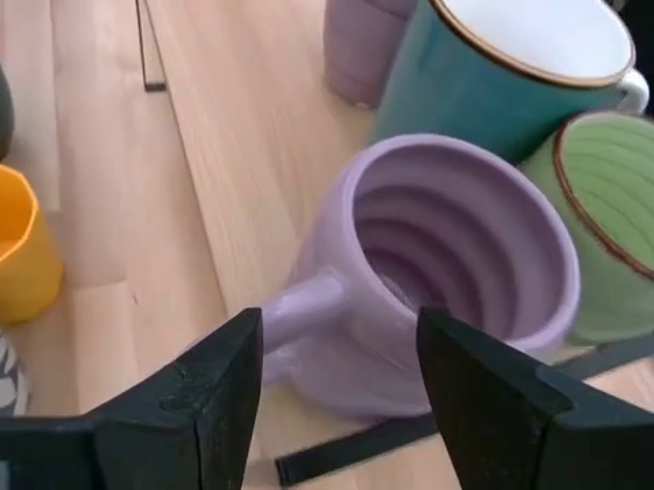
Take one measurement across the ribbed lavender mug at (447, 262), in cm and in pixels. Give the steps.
Actual size ≈ 10.6 cm
Edges: (358, 417), (505, 162)
Apparent size = sqrt((505 - 358)^2 + (417 - 162)^2) = 294 px
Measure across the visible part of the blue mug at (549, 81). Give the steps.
Actual size ≈ 12.3 cm
Edges: (388, 81), (645, 81)
Apparent size = 645 - 388 = 257 px
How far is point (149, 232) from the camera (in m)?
0.40
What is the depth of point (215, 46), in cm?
31.6
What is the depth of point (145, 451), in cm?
4.3
